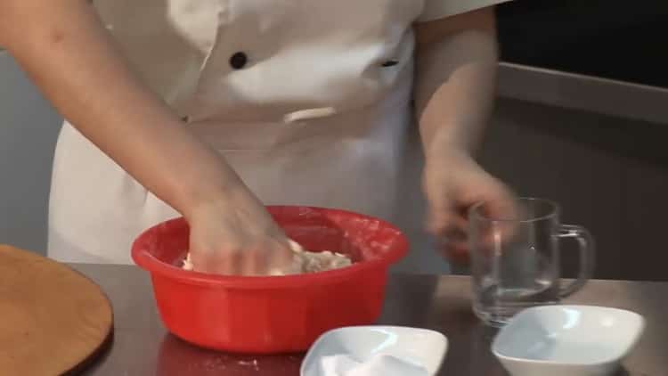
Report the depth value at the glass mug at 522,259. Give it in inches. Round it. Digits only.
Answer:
68
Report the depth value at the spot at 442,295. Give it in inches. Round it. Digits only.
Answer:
70
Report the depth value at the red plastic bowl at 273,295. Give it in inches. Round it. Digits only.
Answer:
62
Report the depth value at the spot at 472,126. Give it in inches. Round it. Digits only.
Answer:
78
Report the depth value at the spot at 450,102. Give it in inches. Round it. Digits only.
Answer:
80
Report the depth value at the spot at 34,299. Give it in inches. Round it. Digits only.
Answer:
69
